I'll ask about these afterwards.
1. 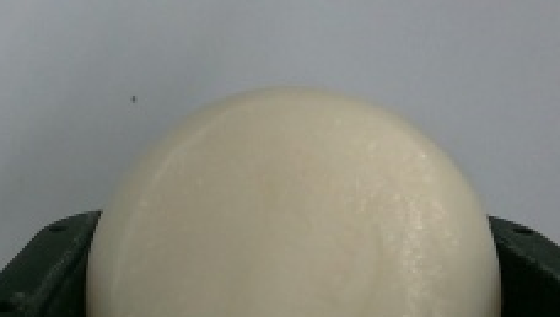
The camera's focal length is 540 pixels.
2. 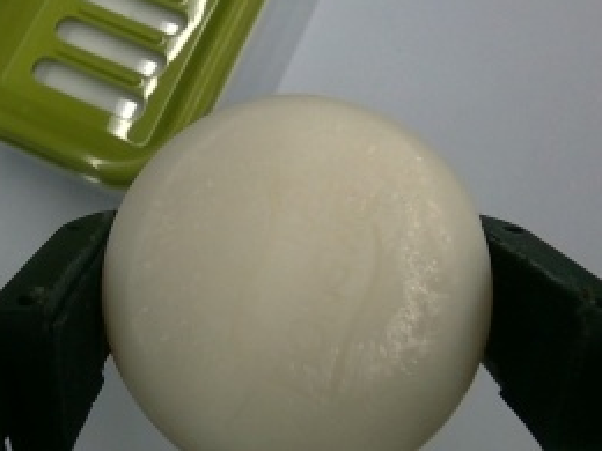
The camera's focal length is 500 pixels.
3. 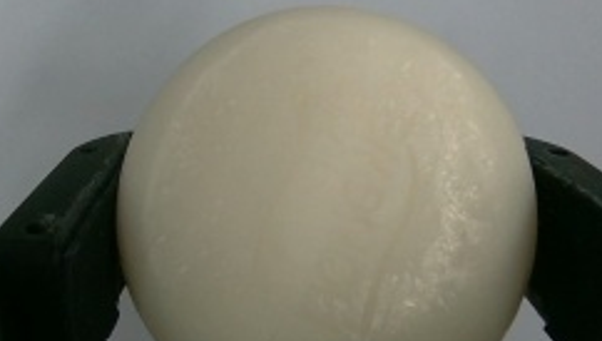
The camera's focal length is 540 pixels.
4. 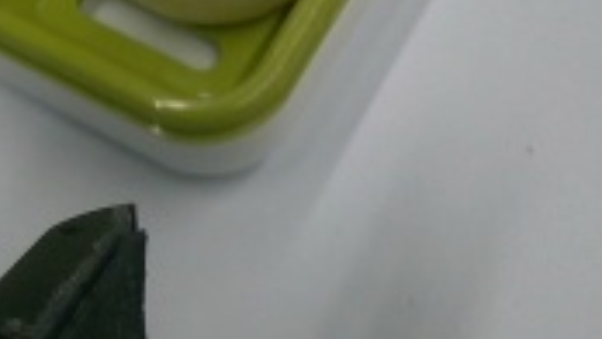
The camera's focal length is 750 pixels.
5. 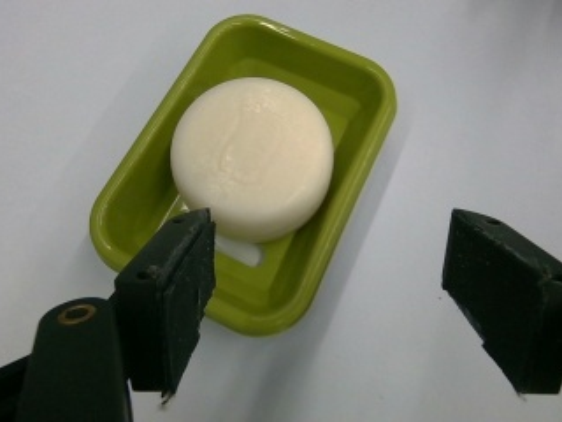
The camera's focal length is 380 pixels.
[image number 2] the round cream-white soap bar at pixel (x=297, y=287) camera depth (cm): 7.3
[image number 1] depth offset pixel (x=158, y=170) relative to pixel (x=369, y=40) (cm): -8.9
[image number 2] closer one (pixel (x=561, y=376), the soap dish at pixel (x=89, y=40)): pixel (x=561, y=376)
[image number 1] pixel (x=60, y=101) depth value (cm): 15.2
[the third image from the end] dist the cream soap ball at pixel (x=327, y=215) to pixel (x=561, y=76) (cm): 13.3
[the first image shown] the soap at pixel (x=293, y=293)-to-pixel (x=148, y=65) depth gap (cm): 8.6
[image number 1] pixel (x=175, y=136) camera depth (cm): 8.1
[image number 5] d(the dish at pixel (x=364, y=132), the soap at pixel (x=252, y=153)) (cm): 5.7
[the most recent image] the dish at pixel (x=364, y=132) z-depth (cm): 17.1
